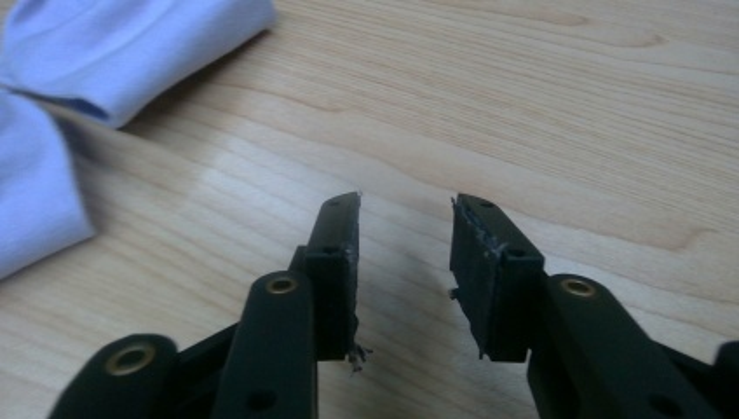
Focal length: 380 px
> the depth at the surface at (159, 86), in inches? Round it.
5 inches.
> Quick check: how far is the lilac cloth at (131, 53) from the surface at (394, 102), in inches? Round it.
4 inches.
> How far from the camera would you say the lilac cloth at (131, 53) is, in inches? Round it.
5 inches.
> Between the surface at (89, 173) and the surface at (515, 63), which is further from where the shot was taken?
The surface at (515, 63).
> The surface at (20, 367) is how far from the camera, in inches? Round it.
4 inches.
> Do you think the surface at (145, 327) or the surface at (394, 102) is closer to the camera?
The surface at (145, 327).
